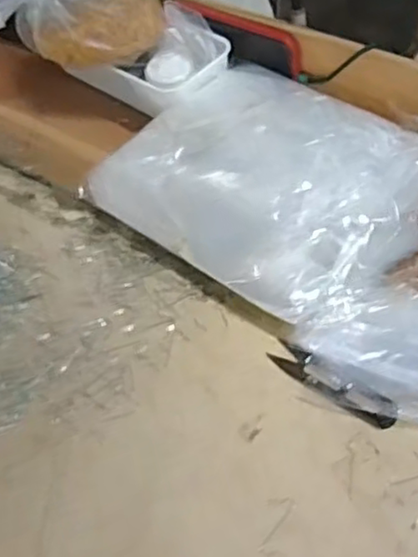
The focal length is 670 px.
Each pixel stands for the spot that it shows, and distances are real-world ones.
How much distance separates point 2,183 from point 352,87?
0.329 meters

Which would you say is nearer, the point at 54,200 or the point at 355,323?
the point at 355,323

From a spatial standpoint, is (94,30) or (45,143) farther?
(45,143)

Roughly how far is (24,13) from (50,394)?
1.105 feet

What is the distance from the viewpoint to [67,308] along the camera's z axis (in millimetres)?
544

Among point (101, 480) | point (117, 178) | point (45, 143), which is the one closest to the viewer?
point (101, 480)

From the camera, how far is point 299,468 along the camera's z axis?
43.7 centimetres

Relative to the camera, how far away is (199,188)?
530mm

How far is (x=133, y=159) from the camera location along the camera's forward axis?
0.567m

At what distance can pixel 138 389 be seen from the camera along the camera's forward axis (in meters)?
0.492

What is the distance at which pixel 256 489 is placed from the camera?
0.434m

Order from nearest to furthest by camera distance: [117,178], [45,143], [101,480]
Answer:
[101,480] < [117,178] < [45,143]

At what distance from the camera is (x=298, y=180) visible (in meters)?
0.496

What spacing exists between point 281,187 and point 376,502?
0.231m

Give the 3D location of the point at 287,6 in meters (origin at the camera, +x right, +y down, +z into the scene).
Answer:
(0.160, -0.558, 1.324)

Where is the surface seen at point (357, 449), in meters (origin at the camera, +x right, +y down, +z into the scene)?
(0.098, 0.112, 0.437)

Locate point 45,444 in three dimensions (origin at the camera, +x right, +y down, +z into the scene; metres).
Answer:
(-0.107, 0.110, 0.481)

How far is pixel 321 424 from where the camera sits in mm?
451

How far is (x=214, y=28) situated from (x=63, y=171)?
0.628 ft

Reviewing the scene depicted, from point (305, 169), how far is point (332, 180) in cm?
2.2

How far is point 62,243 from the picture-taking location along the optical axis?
59.0 centimetres

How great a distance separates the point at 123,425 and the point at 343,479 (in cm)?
15.2

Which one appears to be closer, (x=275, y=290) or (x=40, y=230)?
(x=275, y=290)
